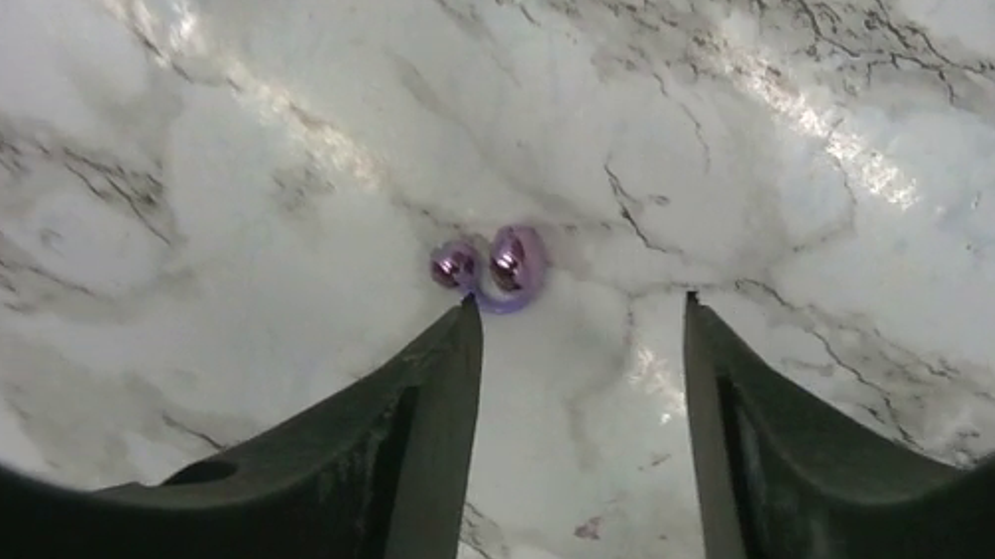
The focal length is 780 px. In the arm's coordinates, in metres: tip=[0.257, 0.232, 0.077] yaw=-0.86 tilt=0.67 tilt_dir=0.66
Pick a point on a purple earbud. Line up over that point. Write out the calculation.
Purple earbud: pixel (516, 258)
Spot straight below the gripper: (580, 246)
Gap right in the picture ~ -0.017 m
Gap up in the picture ~ -0.001 m
Picture right, in the arm's axes = (cos(yaw), sin(yaw)) = (cos(-0.86), sin(-0.86)) = (0.652, -0.758)
Picture up, in the arm's axes = (-sin(yaw), cos(yaw)) = (0.758, 0.652)
Move = gap right * picture right + gap up * picture up = -0.017 * (0.652, -0.758) + (-0.001) * (0.758, 0.652) = (-0.012, 0.012) m
Target = tip + move = (0.257, 0.232) + (-0.012, 0.012) = (0.245, 0.244) m
Distance to move = sqrt((-0.012)**2 + 0.012**2) = 0.017 m
Lined up before moving (within 0.02 m)? 0.017 < 0.02, so yes
